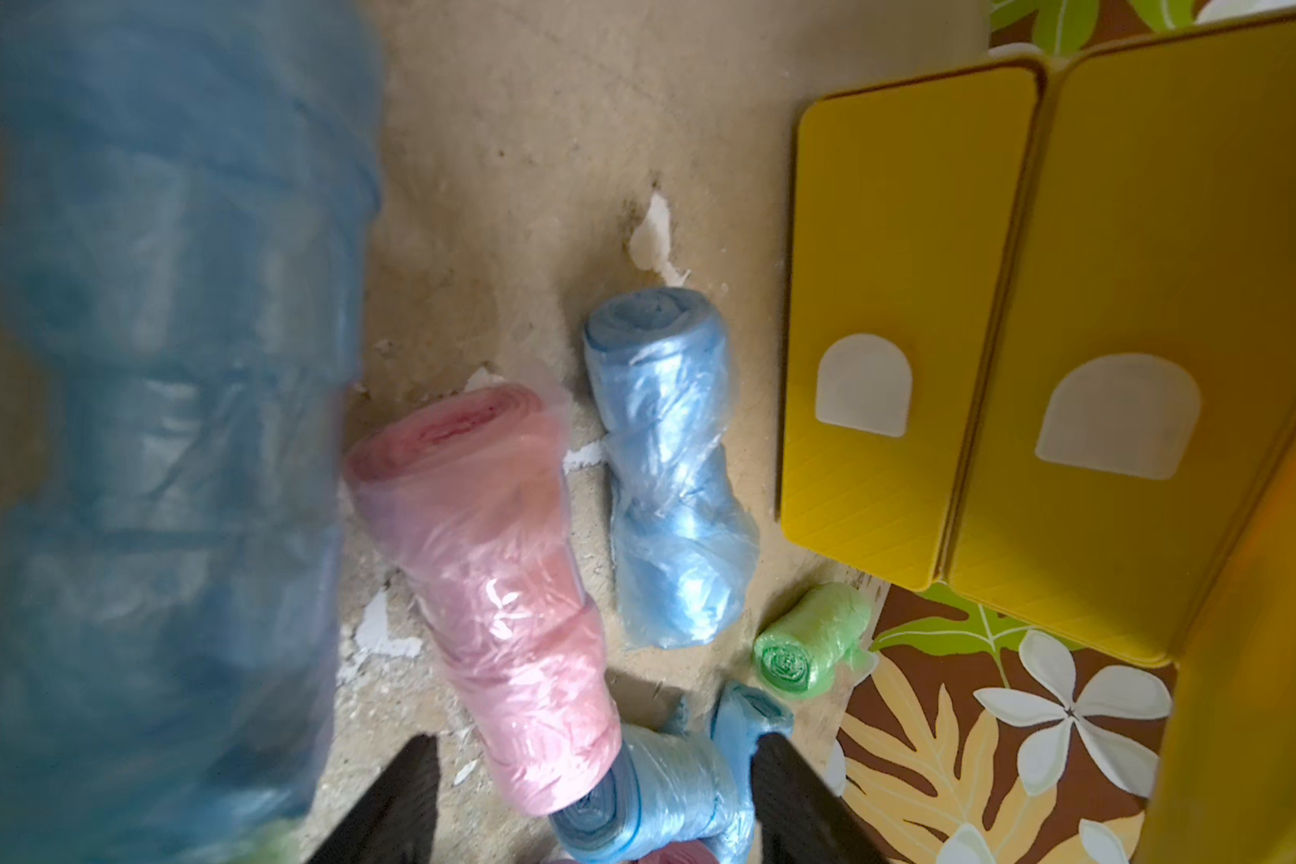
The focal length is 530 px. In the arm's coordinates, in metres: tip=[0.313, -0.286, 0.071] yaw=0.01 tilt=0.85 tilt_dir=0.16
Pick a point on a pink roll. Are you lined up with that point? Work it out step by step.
Pink roll: pixel (499, 574)
Where the gripper would land if it went straight down: (508, 689)
Gap right in the image ≈ 0.000 m
Gap up in the image ≈ 0.026 m
Image right, in the arm's axes = (cos(yaw), sin(yaw)) = (cos(0.01), sin(0.01)) = (1.000, 0.010)
Image up, in the arm's axes = (-sin(yaw), cos(yaw)) = (-0.010, 1.000)
Move = gap right · image right + gap up · image up = 0.000 · (1.000, 0.010) + 0.026 · (-0.010, 1.000) = (0.000, 0.026) m
New position = tip + move = (0.313, -0.286) + (0.000, 0.026) = (0.313, -0.260) m
Distance to move = √(0.000² + 0.026²) = 0.026 m
Lined up (within 0.02 m)? 0.026 ≥ 0.02, so no
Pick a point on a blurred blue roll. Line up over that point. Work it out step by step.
Blurred blue roll: pixel (164, 411)
Where the gripper would land if it went straight down: (508, 689)
Gap right in the image ≈ -0.043 m
Gap up in the image ≈ 0.065 m
Image right, in the arm's axes = (cos(yaw), sin(yaw)) = (cos(0.01), sin(0.01)) = (1.000, 0.010)
Image up, in the arm's axes = (-sin(yaw), cos(yaw)) = (-0.010, 1.000)
Move = gap right · image right + gap up · image up = -0.043 · (1.000, 0.010) + 0.065 · (-0.010, 1.000) = (-0.044, 0.065) m
New position = tip + move = (0.313, -0.286) + (-0.044, 0.065) = (0.269, -0.221) m
Distance to move = √((-0.044)² + 0.065²) = 0.078 m
Lined up already (within 0.02 m)? 0.078 ≥ 0.02, so no
